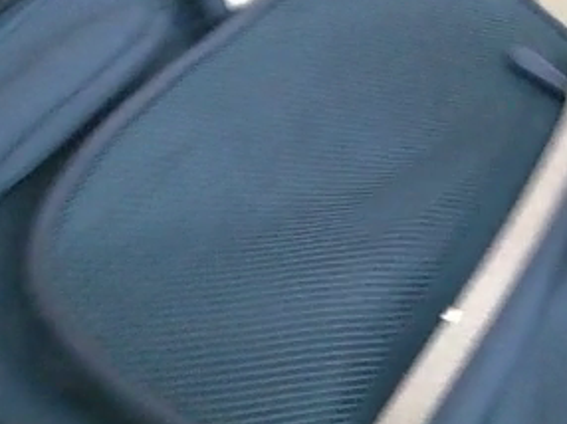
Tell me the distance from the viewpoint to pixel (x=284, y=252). 20.1 centimetres
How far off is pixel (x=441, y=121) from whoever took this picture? 26.2 centimetres
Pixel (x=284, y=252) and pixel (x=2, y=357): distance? 7.3 centimetres
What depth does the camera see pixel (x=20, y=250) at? 18.7 centimetres
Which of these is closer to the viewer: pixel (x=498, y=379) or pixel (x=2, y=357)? pixel (x=2, y=357)
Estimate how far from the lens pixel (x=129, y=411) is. 16.8 centimetres
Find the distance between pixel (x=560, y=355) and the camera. 23.2 centimetres
